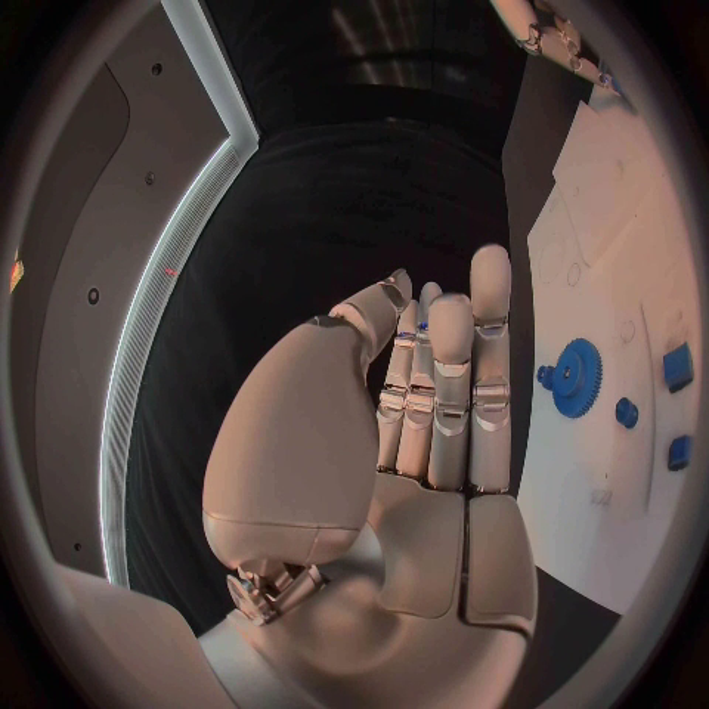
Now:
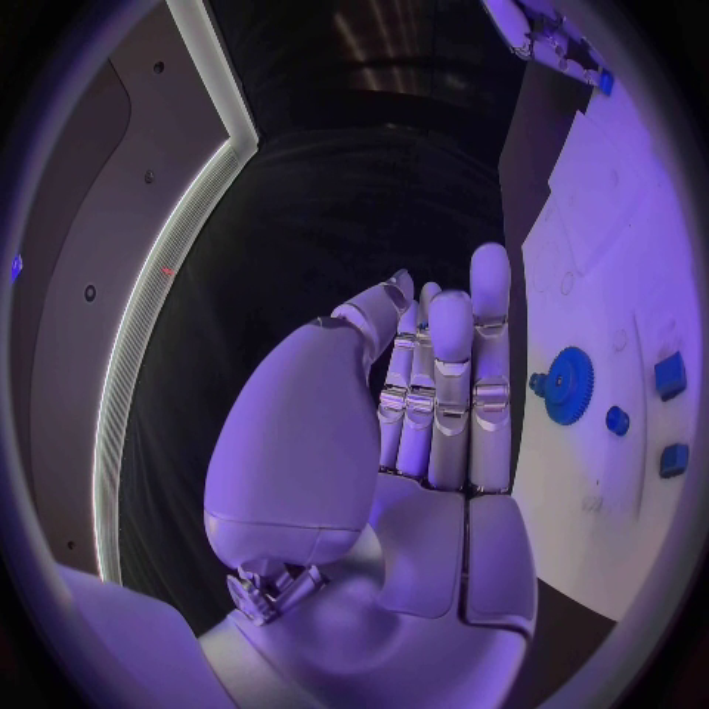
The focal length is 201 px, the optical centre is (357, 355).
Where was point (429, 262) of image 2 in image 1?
[431, 254]
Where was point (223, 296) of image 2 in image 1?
[226, 295]
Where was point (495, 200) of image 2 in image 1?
[498, 192]
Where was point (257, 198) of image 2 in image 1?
[259, 196]
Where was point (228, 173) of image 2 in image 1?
[229, 173]
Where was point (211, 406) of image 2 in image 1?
[216, 405]
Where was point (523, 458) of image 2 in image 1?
[531, 453]
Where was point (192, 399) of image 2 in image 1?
[197, 399]
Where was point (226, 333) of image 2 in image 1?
[230, 331]
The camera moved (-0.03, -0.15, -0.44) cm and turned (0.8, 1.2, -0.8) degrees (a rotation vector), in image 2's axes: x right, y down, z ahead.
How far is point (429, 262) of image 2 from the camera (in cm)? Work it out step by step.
Same point in image 1: (431, 254)
Lens distortion: too large to triangulate
Depth by eye ≈ 57.9 cm
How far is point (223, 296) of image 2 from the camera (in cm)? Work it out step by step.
Same point in image 1: (226, 295)
Lens distortion: too large to triangulate
Depth by eye ≈ 80.1 cm
